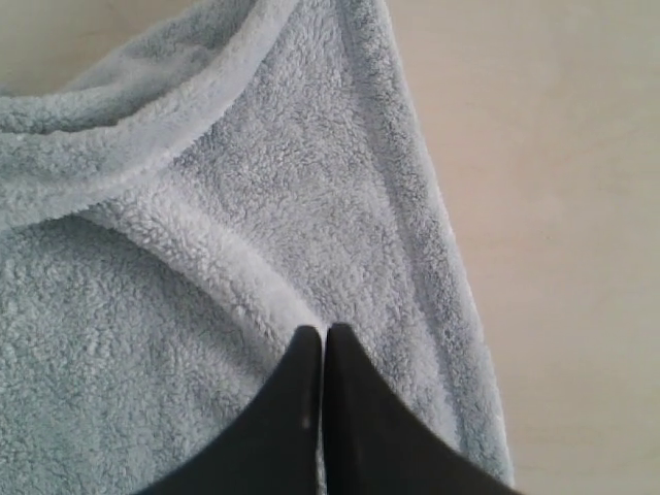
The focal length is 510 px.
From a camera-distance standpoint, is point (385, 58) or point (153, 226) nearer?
point (153, 226)

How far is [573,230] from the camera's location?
0.23 meters

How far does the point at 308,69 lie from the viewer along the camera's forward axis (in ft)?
0.73

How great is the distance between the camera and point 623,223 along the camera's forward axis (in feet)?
0.76

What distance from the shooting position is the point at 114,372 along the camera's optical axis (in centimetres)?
20.0

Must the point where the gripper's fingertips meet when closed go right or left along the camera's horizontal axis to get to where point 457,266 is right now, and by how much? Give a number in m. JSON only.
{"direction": "right", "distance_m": 0.054}

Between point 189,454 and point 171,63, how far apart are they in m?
0.15

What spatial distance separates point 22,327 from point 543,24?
26.1cm

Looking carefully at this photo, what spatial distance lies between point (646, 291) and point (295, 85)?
0.18m

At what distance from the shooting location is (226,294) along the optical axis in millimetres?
190

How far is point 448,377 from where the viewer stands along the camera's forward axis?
207 mm

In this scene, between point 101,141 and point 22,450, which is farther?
point 22,450

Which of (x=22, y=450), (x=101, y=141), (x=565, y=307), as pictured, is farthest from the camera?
(x=565, y=307)

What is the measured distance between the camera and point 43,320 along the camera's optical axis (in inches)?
7.88

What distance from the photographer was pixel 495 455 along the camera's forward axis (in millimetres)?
201

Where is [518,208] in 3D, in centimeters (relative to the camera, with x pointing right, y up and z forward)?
(8.5, 0.8, 22.7)

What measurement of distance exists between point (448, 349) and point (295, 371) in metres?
0.13

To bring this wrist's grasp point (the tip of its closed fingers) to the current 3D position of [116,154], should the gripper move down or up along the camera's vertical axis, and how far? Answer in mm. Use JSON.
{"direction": "up", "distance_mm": 56}

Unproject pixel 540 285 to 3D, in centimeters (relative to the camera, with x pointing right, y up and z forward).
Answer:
(9.3, -2.6, 22.3)

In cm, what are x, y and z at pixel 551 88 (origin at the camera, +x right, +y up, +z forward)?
(10.3, 6.4, 23.6)

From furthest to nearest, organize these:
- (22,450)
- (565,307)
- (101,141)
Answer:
(565,307), (22,450), (101,141)

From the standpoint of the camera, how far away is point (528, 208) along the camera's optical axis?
22.8cm

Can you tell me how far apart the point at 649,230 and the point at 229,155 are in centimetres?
19.0

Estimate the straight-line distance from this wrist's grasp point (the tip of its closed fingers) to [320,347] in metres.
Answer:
0.02

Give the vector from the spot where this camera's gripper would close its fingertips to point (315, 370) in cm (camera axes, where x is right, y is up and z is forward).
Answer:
(-0.2, 0.5, -2.7)

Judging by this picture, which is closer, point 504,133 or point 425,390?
point 425,390

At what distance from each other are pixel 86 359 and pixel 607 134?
0.803 ft
